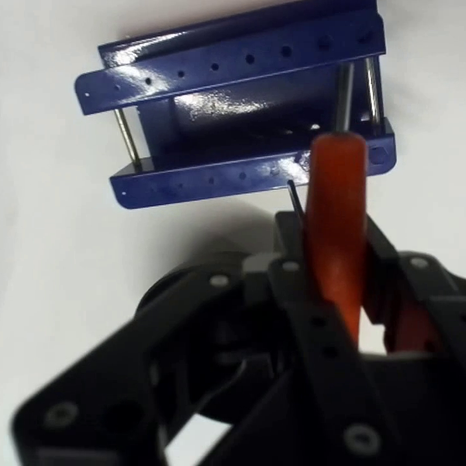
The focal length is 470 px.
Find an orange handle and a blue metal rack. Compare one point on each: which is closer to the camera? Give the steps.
Orange handle: at (336, 198), depth: about 14.2 cm
Blue metal rack: at (227, 78), depth: about 26.8 cm
Depths: 14.2 < 26.8
Closer: orange handle
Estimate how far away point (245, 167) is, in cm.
28.6
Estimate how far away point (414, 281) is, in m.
0.115
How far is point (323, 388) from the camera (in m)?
0.078
